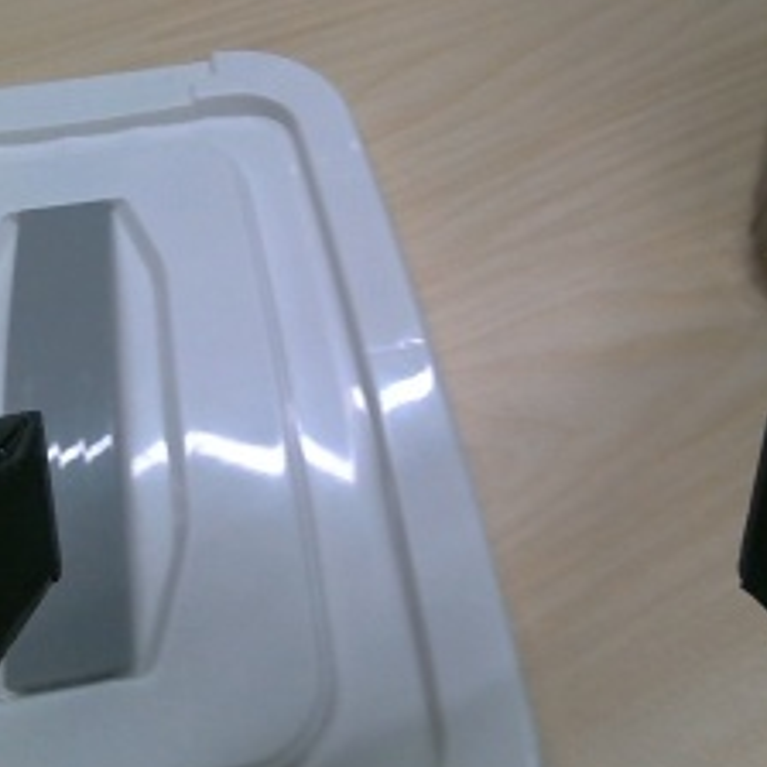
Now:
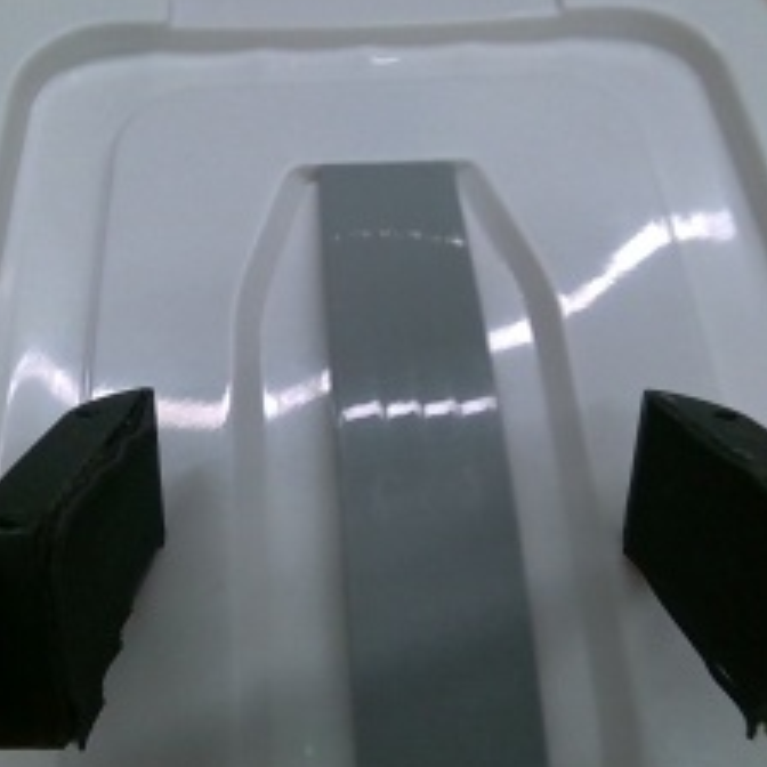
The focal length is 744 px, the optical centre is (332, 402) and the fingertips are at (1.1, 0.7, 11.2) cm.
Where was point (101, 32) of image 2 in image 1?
out of view
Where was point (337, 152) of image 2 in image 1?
[36, 200]
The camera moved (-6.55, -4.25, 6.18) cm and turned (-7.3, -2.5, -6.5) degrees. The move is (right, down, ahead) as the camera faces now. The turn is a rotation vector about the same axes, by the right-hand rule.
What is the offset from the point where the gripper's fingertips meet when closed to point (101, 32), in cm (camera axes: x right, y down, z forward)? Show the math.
Same point in image 1: out of view, so can't triangulate
Estimated depth ≈ 14.6 cm
Right of the camera = (x - centre x) × depth / focal length = (101 - 332) × 14.6 / 744 = -4.5 cm
Down from the camera = (y - centre y) × depth / focal length = (32 - 402) × 14.6 / 744 = -7.3 cm
From the fingertips = (right, down, depth) - fingertips = (-4.5, -7.3, 14.6) - (1.1, 0.7, 11.2) = (-5.6, -8.0, 3.4) cm
Between the fingers? no
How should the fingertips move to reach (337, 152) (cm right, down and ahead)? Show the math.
Same point in image 1: (36, 200)
Lens distortion: small
Corrected for the turn = (36, 200) rotated by (7.3, 2.5, 6.5) degrees = (91, 66)
Disparity in x = 91 - 337 = -246 px
Pixels from centre = 91 - 332 = -241 px
Depth = (focal length × move right - pixels from centre × move ahead) / disparity = (744 × (-6.55) - (-241) × 6.18) / (-246) = (-4873.2 - (-1489.38)) / (-246) = -3383.82 / (-246) = 13.8 cm
Right of the camera = (x - centre x) × depth / focal length = (337 - 332) × 13.8 / 744 = 0.1 cm
Down from the camera = (y - centre y) × depth / focal length = (152 - 402) × 13.8 / 744 = -4.6 cm
From the fingertips = (right, down, depth) - fingertips = (0.1, -4.6, 13.8) - (1.1, 0.7, 11.2) = (-1.0, -5.3, 2.6) cm
Between the fingers? no
